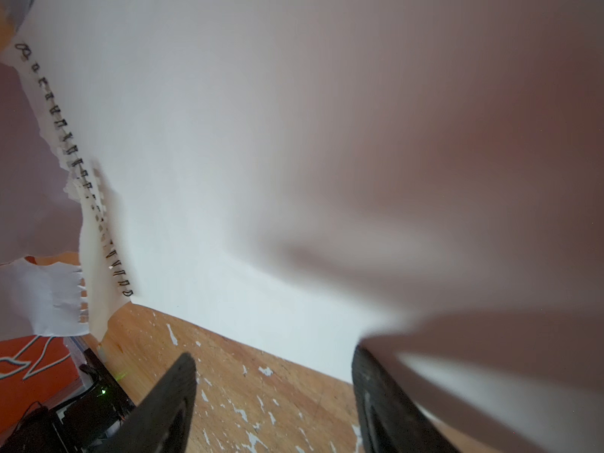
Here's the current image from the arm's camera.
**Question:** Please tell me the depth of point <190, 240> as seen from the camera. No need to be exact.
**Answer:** ~5 inches

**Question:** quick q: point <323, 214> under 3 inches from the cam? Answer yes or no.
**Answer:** no

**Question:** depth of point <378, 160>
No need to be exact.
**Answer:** ~3 inches

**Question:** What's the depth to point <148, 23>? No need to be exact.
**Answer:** ~3 inches

